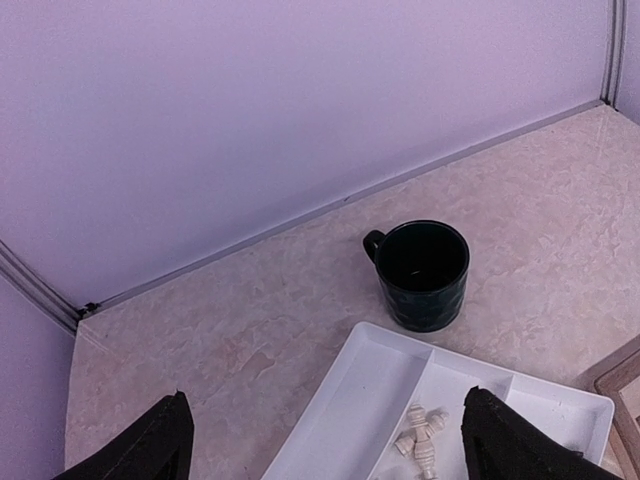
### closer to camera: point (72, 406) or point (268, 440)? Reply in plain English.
Point (268, 440), it seems.

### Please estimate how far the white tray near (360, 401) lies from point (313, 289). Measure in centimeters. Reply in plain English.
My estimate is 15.7 cm.

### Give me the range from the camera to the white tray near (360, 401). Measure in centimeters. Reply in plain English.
Around 32.0 cm.

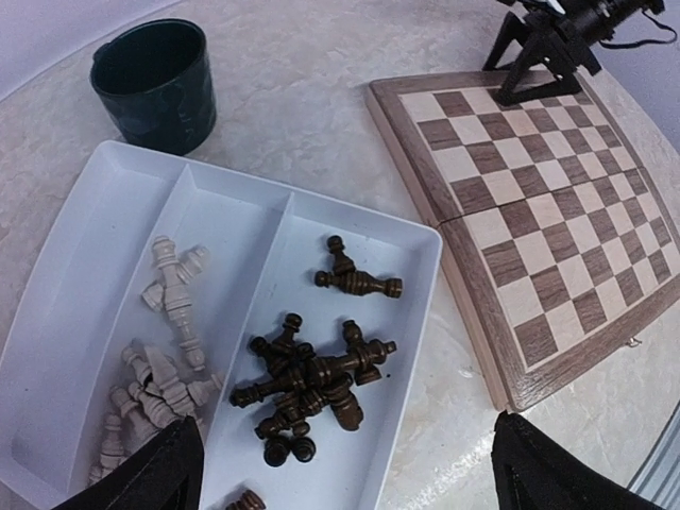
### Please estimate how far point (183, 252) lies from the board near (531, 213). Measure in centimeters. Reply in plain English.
My estimate is 26.8 cm.

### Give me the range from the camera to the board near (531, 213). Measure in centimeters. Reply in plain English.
Around 27.2 cm.

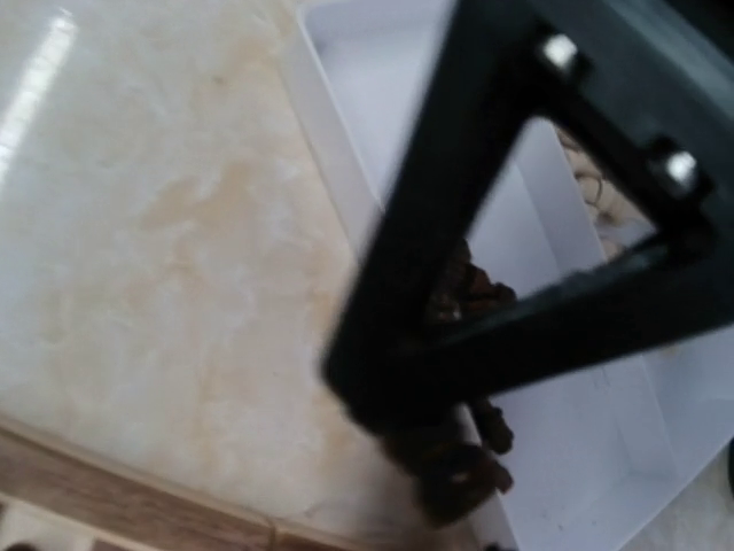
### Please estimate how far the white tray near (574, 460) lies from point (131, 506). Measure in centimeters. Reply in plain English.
My estimate is 20.6 cm.

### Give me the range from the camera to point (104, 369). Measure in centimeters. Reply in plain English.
Around 20.3 cm.

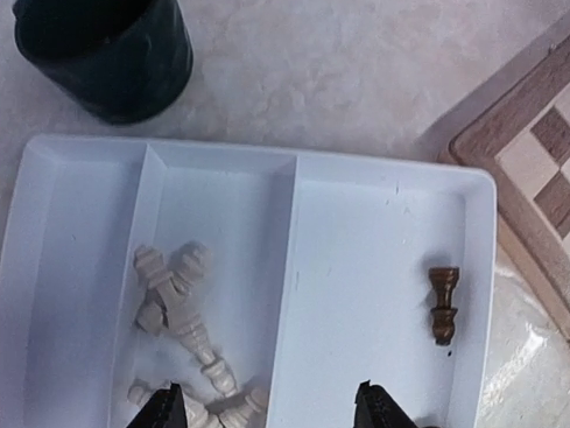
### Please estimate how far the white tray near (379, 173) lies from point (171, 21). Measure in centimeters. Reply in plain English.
My estimate is 13.6 cm.

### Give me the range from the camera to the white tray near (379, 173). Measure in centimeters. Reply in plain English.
Around 21.3 cm.

